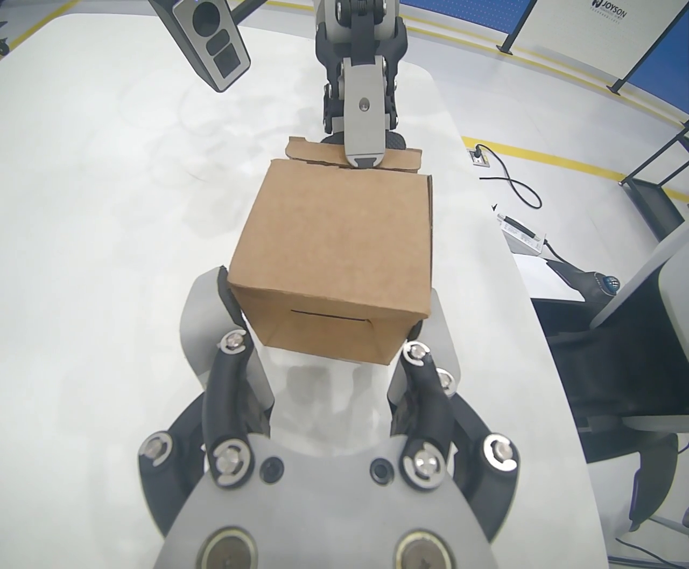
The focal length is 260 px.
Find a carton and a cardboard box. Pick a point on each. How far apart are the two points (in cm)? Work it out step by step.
Carton: pixel (334, 231), depth ≈ 11.3 cm
Cardboard box: pixel (329, 328), depth ≈ 12.4 cm
Offset in the image plane ≈ 4.4 cm
Depth offset = 12.4 - 11.3 = 1.1 cm
Straight-line distance = sqrt(offset in the image plane^2 + depth offset^2) = sqrt(4.4^2 + 1.1^2) = 4.5 cm
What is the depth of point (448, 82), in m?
1.741
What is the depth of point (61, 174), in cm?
19.6
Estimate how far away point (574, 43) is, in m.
2.154
